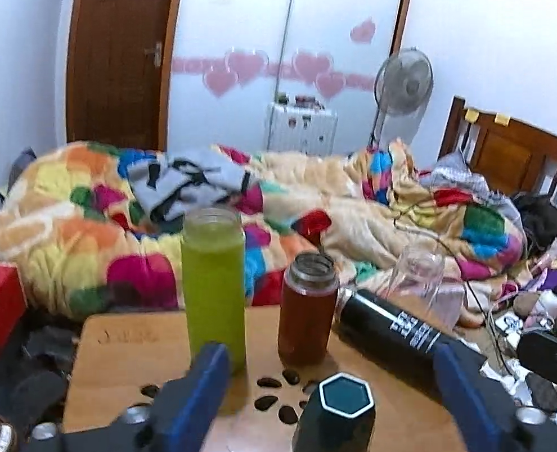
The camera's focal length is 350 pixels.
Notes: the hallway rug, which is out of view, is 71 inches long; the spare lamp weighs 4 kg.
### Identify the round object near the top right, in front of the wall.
It is an electric fan.

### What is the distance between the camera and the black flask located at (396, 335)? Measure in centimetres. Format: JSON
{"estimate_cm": 37.3}

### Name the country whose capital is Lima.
Peru.

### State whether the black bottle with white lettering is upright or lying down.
Lying down.

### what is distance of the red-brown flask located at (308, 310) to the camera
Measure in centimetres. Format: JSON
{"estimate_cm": 35.1}

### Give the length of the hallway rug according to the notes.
The hallway rug is 71 inches long.

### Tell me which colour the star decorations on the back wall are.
They're hearts, not stars, and they're pink.

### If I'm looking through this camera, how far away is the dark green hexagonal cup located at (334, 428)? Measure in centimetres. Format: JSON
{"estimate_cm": 23.0}

